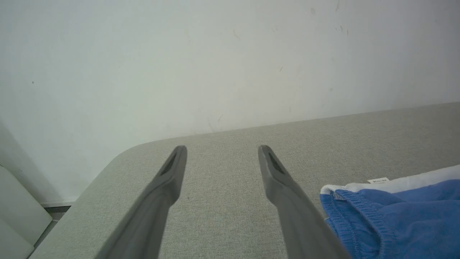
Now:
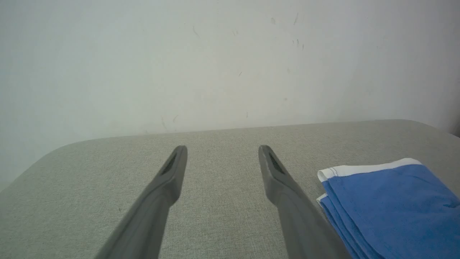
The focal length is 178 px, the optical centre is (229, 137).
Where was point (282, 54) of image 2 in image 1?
[324, 44]
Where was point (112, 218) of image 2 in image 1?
[183, 205]
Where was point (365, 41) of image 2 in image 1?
[419, 17]
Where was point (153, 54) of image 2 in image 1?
[199, 60]
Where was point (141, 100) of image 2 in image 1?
[190, 103]
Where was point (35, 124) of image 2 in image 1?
[105, 131]
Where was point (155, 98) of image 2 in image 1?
[201, 101]
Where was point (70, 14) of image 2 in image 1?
[129, 34]
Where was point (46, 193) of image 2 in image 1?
[126, 186]
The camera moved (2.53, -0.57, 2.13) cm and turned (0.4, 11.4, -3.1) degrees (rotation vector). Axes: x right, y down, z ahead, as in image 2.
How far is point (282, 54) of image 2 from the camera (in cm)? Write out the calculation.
Same point in image 1: (324, 44)
Lens distortion: small
Corrected for the turn = (324, 44) rotated by (-0.4, -11.4, 3.1) degrees = (286, 57)
Parallax in x = 286 − 282 = 4 px, too small to triangulate
Depth by eye ≈ 50.3 cm
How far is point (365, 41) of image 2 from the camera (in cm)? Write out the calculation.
Same point in image 1: (419, 17)
Lens distortion: too large to triangulate
Depth by eye ≈ 51.4 cm
